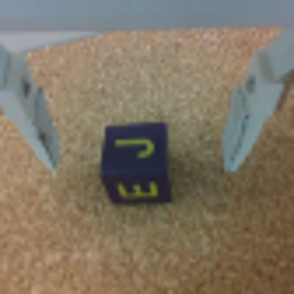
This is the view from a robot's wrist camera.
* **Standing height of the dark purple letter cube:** 0.035 meters
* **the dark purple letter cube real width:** 0.033 meters
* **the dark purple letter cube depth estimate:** 0.192 meters
